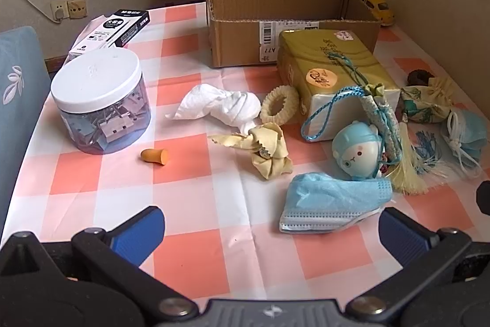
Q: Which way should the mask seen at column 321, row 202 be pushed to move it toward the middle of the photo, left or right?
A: left
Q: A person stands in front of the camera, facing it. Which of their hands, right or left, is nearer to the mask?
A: left
